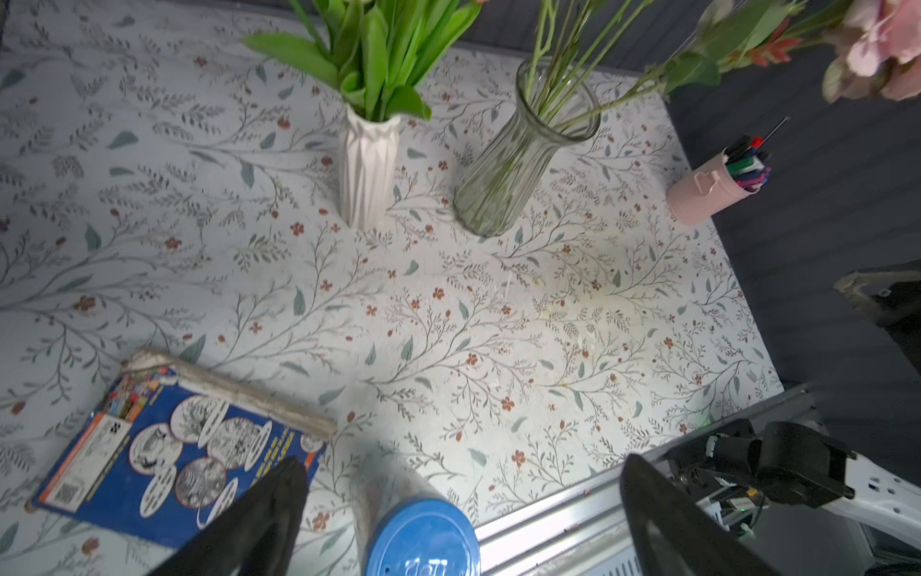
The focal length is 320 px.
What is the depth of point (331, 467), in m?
0.35
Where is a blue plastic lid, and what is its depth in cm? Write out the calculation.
Location: (427, 543)
Edges: (373, 537), (476, 537)
Size in pixels = 476 - 373 = 103 px
Actual size ~ 6.0 cm
Depth = focal length * actual size / size in pixels = 320 * 6.0 / 103 = 18.6 cm
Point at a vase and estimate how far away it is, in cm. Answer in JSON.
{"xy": [369, 140], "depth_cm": 29.6}
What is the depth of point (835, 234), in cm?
58.8
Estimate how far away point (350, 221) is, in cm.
41.5
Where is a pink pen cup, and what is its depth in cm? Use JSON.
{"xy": [708, 190], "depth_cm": 59.6}
